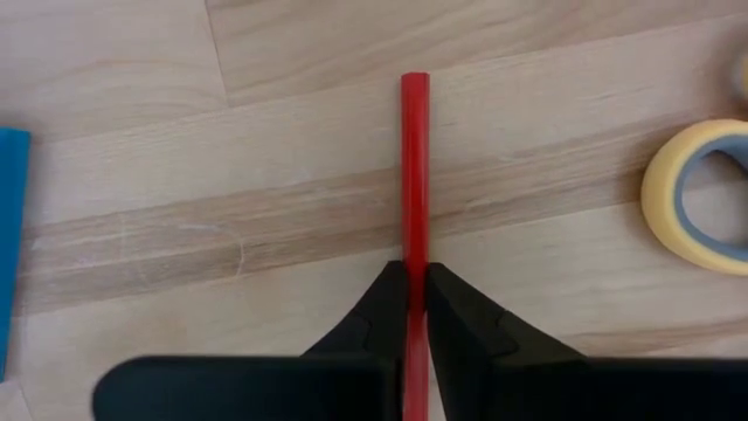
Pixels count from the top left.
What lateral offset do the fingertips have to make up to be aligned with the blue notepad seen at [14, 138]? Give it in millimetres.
left 104 millimetres
